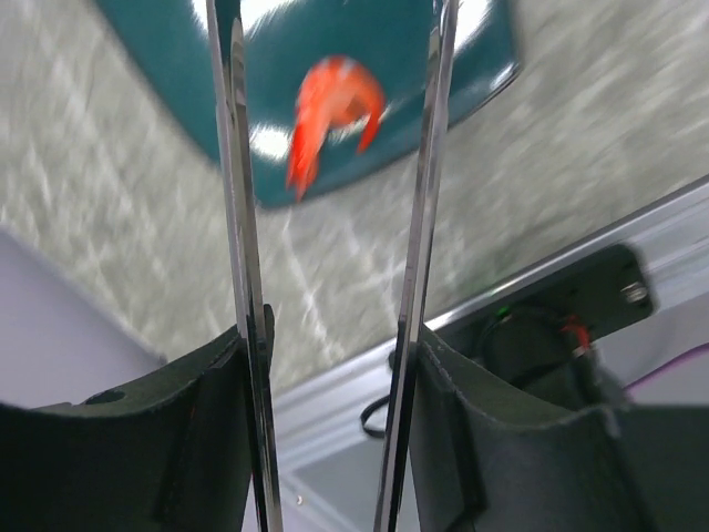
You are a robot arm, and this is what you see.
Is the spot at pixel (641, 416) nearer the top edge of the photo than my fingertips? no
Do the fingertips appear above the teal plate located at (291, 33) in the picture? no
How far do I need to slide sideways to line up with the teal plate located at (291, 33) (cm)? left by 2.7cm
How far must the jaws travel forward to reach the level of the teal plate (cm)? ~15.2cm
